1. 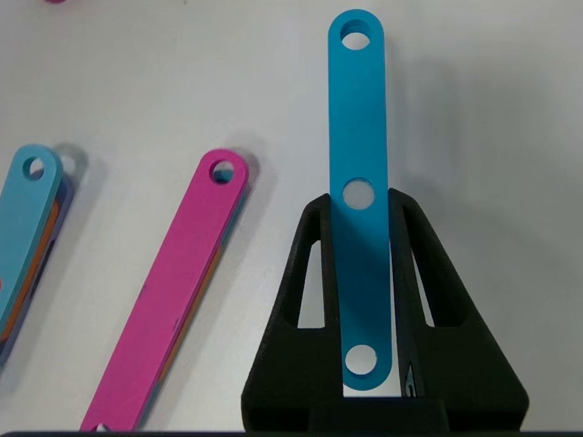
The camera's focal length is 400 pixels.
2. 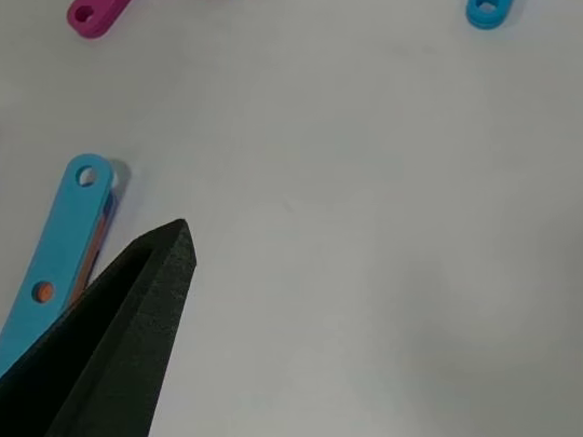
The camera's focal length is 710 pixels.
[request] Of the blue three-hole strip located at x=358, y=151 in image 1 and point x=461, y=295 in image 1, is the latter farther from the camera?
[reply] no
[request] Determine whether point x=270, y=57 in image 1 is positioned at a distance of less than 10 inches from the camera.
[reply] yes
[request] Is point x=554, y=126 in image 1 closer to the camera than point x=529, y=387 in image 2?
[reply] yes
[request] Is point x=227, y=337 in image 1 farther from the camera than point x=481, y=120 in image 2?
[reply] no
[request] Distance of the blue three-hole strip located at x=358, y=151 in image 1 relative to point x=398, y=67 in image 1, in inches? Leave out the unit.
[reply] 1.4
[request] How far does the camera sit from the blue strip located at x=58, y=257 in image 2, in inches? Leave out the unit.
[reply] 11.7
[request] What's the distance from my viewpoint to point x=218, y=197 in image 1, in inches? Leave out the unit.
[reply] 6.0
